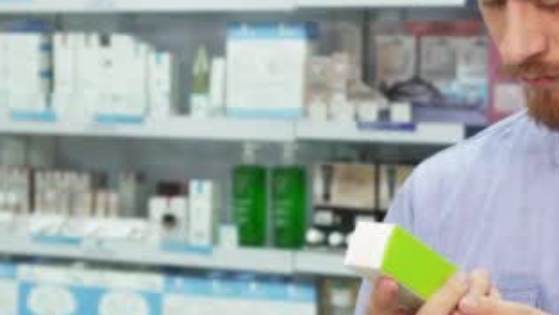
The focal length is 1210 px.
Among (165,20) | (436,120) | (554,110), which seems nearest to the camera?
(554,110)

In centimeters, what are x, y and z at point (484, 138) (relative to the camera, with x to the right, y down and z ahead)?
(25, -2, 147)

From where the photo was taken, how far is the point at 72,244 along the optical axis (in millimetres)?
4548

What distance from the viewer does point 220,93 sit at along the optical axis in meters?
4.29

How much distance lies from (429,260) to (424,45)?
9.70ft

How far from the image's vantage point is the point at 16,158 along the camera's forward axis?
503cm

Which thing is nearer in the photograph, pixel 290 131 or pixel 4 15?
pixel 290 131

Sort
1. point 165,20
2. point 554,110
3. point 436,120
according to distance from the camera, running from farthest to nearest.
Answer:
point 165,20 > point 436,120 > point 554,110

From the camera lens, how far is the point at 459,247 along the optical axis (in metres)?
1.43

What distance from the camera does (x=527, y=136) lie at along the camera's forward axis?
141 cm

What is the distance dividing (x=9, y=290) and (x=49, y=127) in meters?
0.65

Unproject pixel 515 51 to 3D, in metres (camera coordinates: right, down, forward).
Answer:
(0.24, -0.11, 1.23)

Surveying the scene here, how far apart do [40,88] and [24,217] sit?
20.0 inches

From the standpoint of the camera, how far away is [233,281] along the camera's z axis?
4259mm

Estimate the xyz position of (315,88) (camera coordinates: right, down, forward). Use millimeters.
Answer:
(122, -236, 4162)

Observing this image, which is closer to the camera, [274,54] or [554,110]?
[554,110]

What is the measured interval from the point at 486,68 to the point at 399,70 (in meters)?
0.35

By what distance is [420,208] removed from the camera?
1478 millimetres

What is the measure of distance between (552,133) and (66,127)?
10.9 feet

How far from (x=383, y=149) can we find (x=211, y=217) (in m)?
0.67

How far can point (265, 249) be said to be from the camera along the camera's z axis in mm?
4212

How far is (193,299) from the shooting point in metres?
4.33
